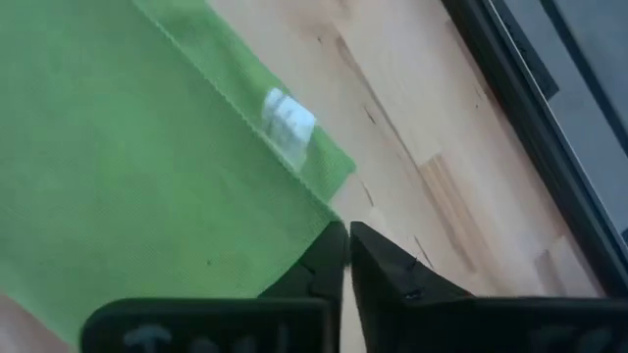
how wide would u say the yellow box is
I can't see the yellow box here.
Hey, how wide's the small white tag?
4.4 centimeters
